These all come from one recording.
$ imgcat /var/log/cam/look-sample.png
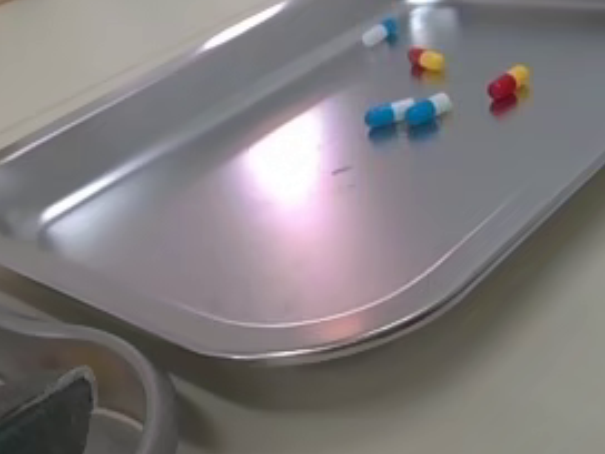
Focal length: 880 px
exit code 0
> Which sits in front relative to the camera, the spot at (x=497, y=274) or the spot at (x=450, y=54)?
spot at (x=497, y=274)
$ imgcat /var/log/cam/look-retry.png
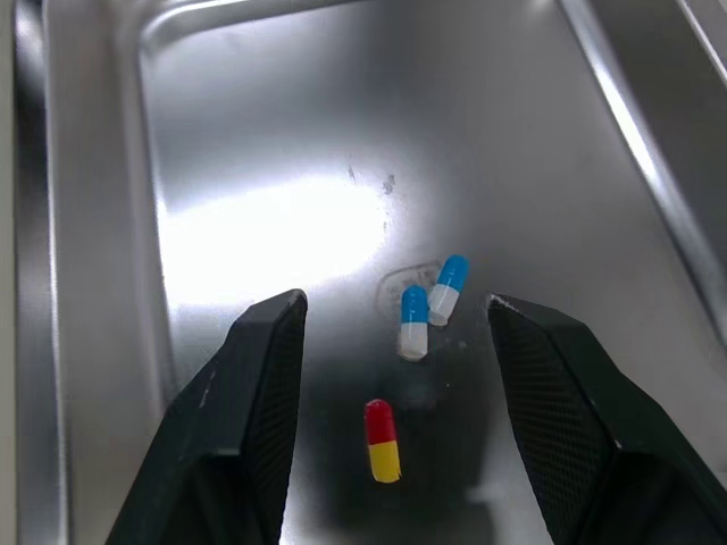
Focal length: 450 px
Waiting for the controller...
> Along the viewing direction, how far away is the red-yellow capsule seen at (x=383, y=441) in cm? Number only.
11.6
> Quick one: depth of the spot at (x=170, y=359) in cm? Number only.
11.9
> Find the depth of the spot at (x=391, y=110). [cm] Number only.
14.8
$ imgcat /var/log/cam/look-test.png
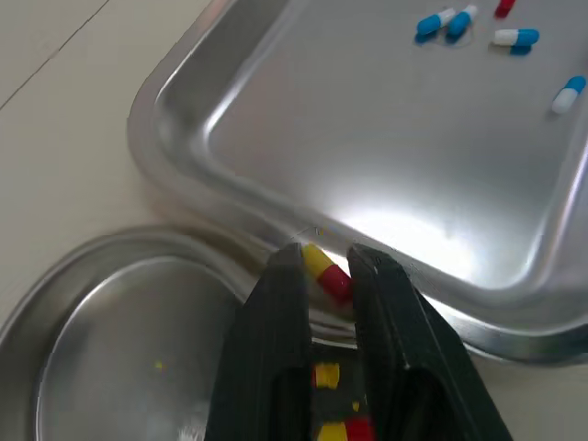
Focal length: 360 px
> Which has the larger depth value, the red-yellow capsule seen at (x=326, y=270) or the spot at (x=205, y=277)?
spot at (x=205, y=277)
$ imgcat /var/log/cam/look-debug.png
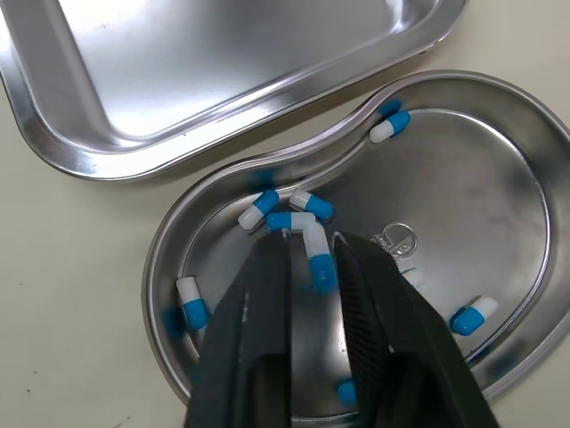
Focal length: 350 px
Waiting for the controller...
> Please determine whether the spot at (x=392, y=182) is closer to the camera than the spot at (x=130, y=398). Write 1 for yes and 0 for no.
0
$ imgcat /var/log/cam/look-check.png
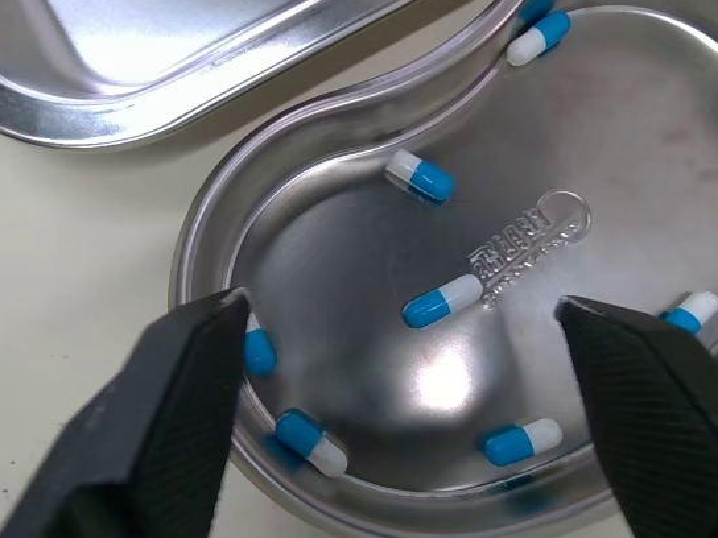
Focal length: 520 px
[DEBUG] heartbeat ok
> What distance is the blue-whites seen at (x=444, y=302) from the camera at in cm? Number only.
13.3
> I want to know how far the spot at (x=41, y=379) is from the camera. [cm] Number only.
13.2
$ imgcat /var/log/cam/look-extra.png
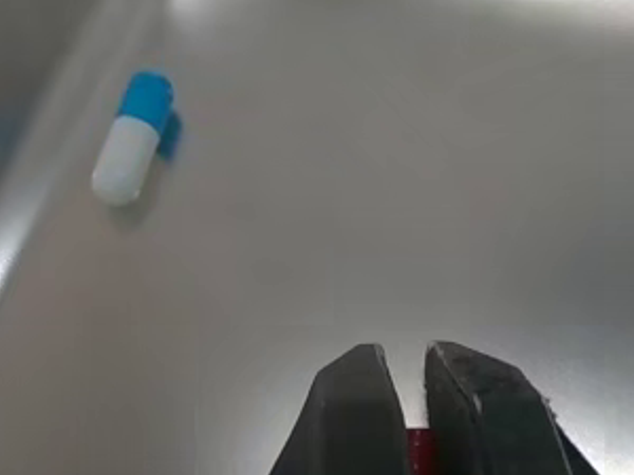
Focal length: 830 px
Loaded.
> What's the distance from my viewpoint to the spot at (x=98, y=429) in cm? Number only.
10.7
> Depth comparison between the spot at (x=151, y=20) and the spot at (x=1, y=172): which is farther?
spot at (x=151, y=20)
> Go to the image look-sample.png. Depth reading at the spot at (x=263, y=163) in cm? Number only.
32.3
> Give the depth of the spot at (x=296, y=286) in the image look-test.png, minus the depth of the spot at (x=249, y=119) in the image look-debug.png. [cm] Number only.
-6.4
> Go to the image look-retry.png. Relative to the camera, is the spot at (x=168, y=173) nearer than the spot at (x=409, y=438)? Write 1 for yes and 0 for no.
0
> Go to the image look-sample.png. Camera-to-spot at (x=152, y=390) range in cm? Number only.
18.0
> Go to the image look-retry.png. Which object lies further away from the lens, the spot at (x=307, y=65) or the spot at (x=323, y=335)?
spot at (x=307, y=65)
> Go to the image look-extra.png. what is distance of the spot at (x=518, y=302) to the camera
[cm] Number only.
11.1
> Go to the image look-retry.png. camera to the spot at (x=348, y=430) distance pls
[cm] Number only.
11.9
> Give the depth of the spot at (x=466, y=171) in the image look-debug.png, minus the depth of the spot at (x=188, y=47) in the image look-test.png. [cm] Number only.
-2.7
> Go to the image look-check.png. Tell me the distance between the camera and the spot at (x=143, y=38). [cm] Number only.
15.0
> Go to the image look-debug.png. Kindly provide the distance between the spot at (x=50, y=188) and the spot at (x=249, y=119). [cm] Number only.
9.6
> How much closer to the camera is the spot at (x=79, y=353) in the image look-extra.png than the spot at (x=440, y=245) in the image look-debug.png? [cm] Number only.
3.1
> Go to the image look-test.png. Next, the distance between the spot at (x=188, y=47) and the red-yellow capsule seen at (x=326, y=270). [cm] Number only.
14.2
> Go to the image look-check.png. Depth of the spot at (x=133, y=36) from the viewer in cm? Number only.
15.0
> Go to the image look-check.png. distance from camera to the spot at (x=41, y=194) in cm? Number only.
14.1
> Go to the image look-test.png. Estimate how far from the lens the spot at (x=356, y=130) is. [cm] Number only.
17.7
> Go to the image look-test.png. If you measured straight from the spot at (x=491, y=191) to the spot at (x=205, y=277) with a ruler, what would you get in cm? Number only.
12.7
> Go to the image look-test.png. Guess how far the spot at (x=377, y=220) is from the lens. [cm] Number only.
15.7
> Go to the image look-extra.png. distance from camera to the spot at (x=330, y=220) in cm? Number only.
12.2
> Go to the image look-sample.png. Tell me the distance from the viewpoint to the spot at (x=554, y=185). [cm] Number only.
21.7
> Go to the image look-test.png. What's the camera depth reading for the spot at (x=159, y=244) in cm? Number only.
14.6
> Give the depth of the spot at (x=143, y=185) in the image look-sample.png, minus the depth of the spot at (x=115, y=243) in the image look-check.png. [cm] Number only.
19.1
